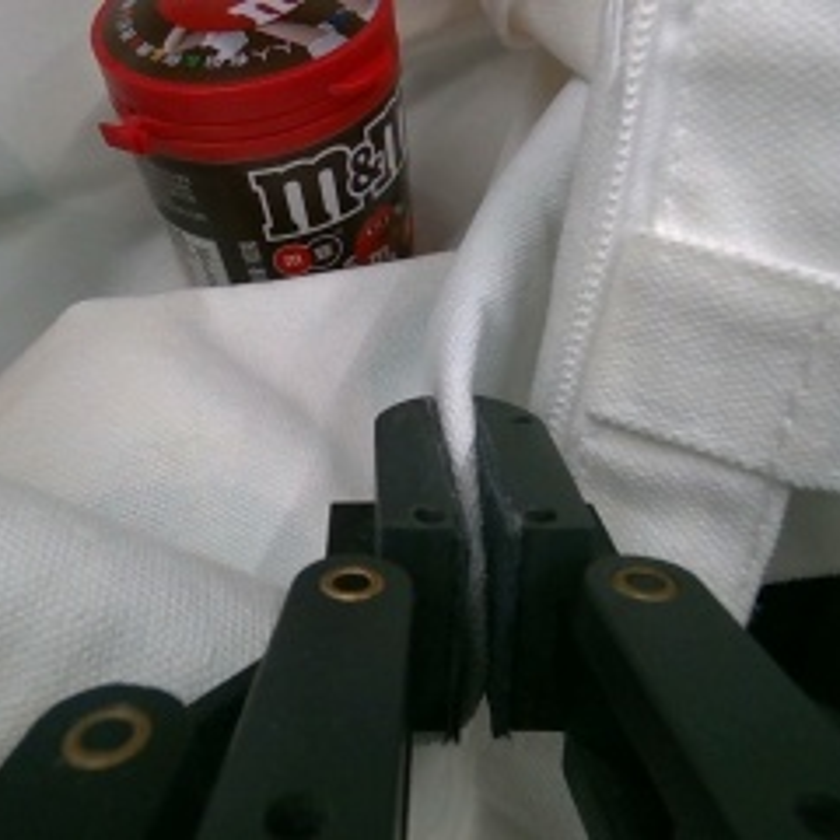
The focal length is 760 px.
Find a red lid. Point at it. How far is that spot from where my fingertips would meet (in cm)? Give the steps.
Where the fingertips would meet: pixel (444, 463), depth ≈ 11.2 cm
Red lid: pixel (236, 92), depth ≈ 14.1 cm
Ahead = object depth − fingertip depth = 14.1 − 11.2 = 2.9 cm
Right of the fingertips ≈ -3.6 cm
Down from the fingertips ≈ -6.8 cm
Total distance = √(ahead² + right² + down²) = √(2.9² + (-3.6)² + (-6.8)²) = 8.2 cm
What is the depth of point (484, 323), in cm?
11.0
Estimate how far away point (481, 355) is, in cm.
11.0
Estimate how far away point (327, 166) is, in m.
0.159
